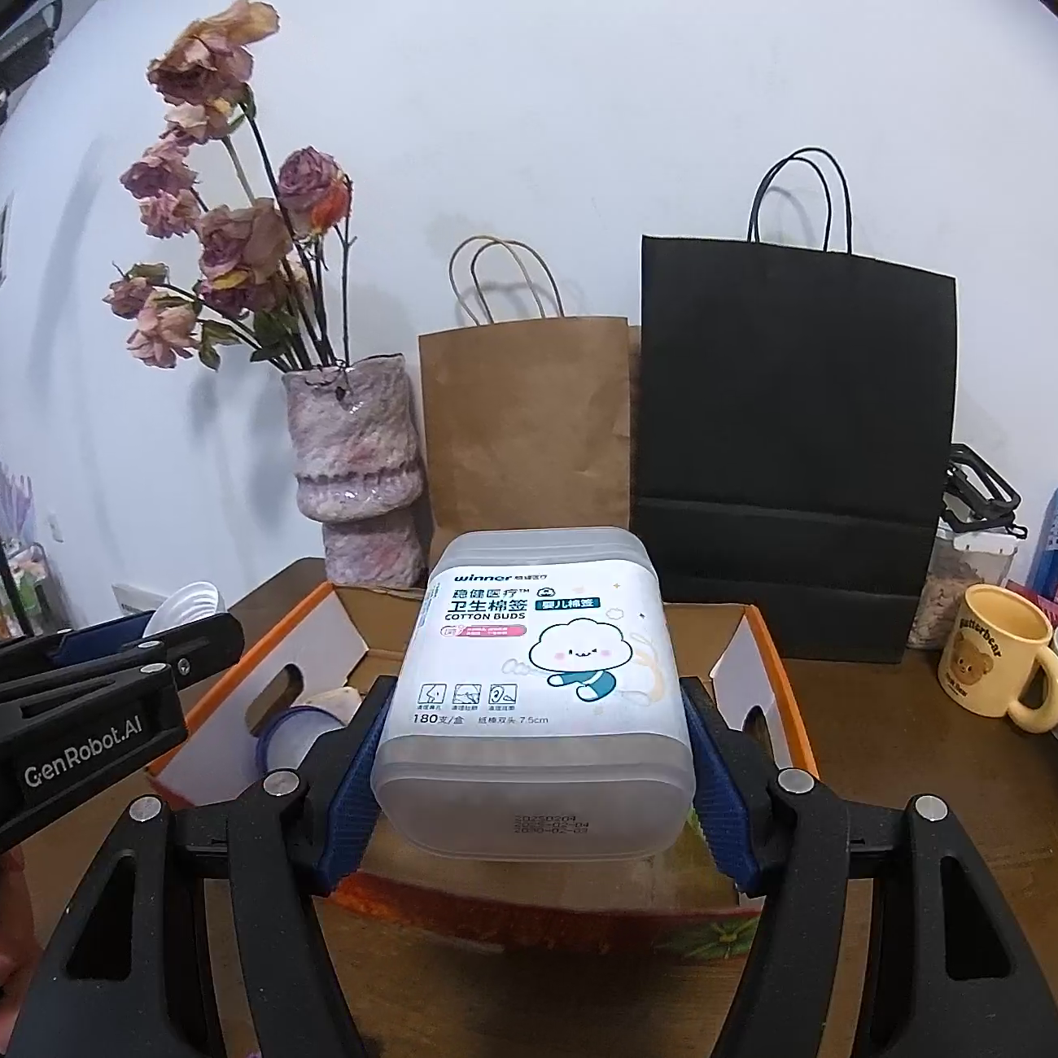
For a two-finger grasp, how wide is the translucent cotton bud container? 5.7 cm
